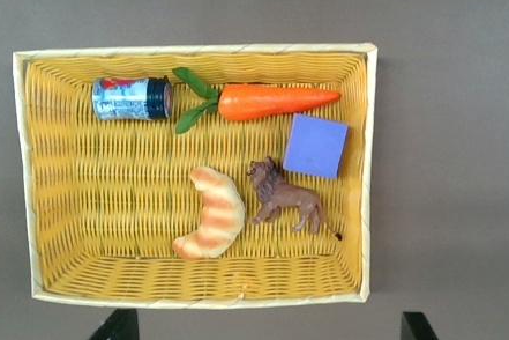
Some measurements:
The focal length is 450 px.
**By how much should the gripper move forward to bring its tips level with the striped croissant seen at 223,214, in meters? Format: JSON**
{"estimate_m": 0.356}

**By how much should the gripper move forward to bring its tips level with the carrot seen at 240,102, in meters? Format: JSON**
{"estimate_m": 0.359}

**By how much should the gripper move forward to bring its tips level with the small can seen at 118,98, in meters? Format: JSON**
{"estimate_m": 0.341}

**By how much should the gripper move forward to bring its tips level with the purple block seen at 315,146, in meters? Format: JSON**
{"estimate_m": 0.334}

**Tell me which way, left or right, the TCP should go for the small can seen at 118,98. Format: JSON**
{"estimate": "left"}

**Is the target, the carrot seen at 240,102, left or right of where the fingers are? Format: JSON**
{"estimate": "left"}

